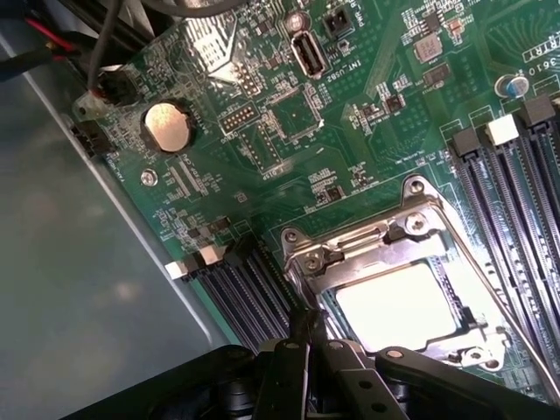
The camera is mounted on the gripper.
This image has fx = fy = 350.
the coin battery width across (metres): 0.02
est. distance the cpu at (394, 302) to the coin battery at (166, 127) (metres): 0.12
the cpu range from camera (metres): 0.15
